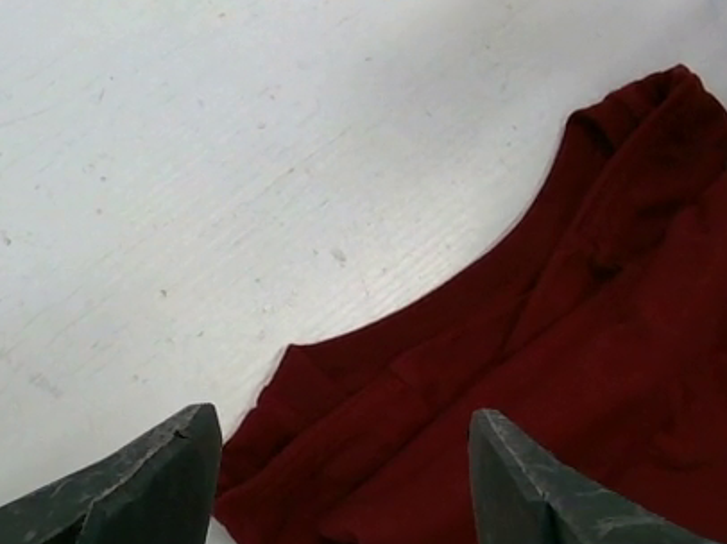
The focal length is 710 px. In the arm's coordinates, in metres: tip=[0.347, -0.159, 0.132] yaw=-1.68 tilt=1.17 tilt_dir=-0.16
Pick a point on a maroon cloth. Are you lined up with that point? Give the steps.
Maroon cloth: at (659, 324)
Going straight down, the gripper lands at: (318, 473)
Gap right in the image ≈ 0.126 m
Gap up in the image ≈ 0.055 m
Image right, in the arm's axes = (cos(yaw), sin(yaw)) = (cos(-1.68), sin(-1.68)) = (-0.109, -0.994)
Image up, in the arm's axes = (-sin(yaw), cos(yaw)) = (0.994, -0.109)
Move = gap right × image right + gap up × image up = 0.126 × (-0.109, -0.994) + 0.055 × (0.994, -0.109) = (0.041, -0.131) m
Goal = tip + move = (0.347, -0.159) + (0.041, -0.131) = (0.388, -0.290) m
Distance to move = √(0.041² + (-0.131)²) = 0.137 m
Lined up (within 0.02 m)? 0.137 ≥ 0.02, so no
